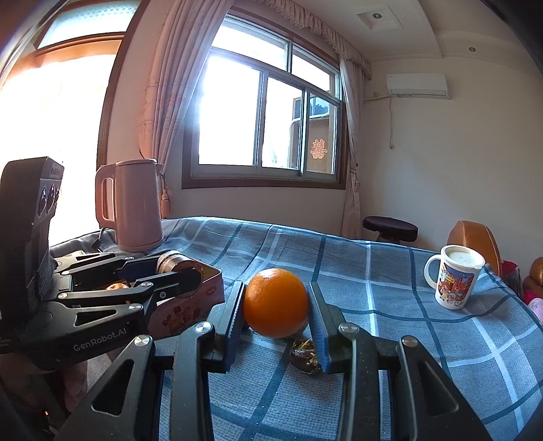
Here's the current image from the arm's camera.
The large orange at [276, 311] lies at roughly 9.5 cm from the camera.
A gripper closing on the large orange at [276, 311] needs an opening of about 3.4 cm.
